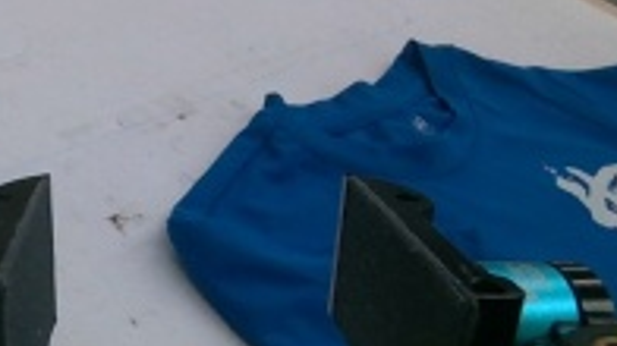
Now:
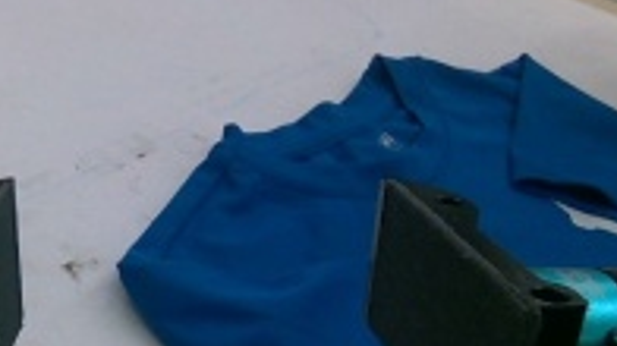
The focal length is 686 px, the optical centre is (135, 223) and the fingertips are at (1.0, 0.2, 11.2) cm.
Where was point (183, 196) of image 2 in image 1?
[226, 160]
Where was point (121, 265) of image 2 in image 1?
[167, 222]
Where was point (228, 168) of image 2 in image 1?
[270, 136]
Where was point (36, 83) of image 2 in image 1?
[75, 35]
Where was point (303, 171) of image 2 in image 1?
[340, 146]
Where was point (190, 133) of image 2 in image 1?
[228, 99]
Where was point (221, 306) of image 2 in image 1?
[266, 269]
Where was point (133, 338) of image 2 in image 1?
[180, 293]
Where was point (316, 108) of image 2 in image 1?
[351, 86]
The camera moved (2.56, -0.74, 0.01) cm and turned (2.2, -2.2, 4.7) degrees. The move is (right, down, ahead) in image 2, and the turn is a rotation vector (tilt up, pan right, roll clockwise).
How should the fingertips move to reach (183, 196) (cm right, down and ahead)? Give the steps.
Same point in image 1: (226, 160)
Lens distortion: small
Without the rotation = (226, 160) rotated by (-2.2, 2.2, -4.7) degrees = (248, 178)
Parallax in x = 248 - 183 = 65 px
Pixels from centre = 248 - 135 = 113 px
Depth = (focal length * move right - pixels from centre * move ahead) / parallax = (686 * 2.56 - 113 * 0.01) / 65 = (1756.16 - 1.13) / 65 = 1755.03 / 65 = 27.0 cm
Right of the camera = (x - centre x) * depth / focal length = (183 - 135) * 27.0 / 686 = 1.9 cm
Down from the camera = (y - centre y) * depth / focal length = (196 - 223) * 27.0 / 686 = -1.1 cm
Offset = (right, down, depth) - fingertips = (1.9, -1.1, 27.0) - (1.0, 0.2, 11.2) = (0.9, -1.3, 15.8) cm
Between the fingers? no
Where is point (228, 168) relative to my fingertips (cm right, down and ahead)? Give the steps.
Same point in image 1: (270, 136)
Lens distortion: small
Without the rotation = (270, 136) rotated by (-2.2, 2.2, -4.7) degrees = (290, 150)
Parallax in x = 290 - 228 = 62 px
Pixels from centre = 290 - 135 = 155 px
Depth = (focal length * move right - pixels from centre * move ahead) / parallax = (686 * 2.56 - 155 * 0.01) / 62 = (1756.16 - 1.55) / 62 = 1754.61 / 62 = 28.3 cm
Right of the camera = (x - centre x) * depth / focal length = (228 - 135) * 28.3 / 686 = 3.8 cm
Down from the camera = (y - centre y) * depth / focal length = (168 - 223) * 28.3 / 686 = -2.3 cm
Offset = (right, down, depth) - fingertips = (3.8, -2.3, 28.3) - (1.0, 0.2, 11.2) = (2.8, -2.5, 17.1) cm
Between the fingers? no
